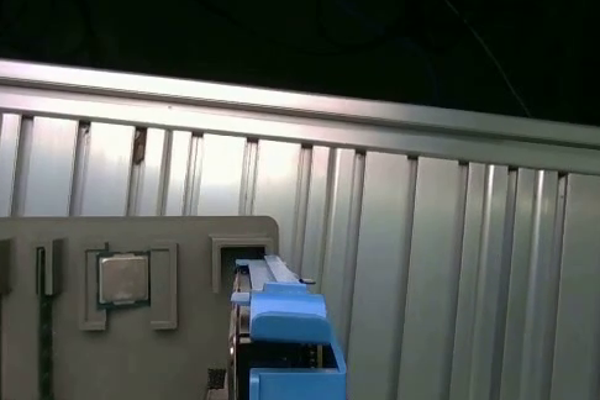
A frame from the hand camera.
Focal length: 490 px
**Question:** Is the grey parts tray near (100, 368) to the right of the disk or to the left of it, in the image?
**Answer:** left

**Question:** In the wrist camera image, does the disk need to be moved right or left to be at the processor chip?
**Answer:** left

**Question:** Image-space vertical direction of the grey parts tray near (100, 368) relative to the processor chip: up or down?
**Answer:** down

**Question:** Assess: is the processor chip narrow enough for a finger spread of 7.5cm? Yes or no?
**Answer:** Yes

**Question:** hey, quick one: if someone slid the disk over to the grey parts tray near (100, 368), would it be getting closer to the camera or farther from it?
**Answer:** farther

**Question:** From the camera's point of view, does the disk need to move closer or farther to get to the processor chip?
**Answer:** farther

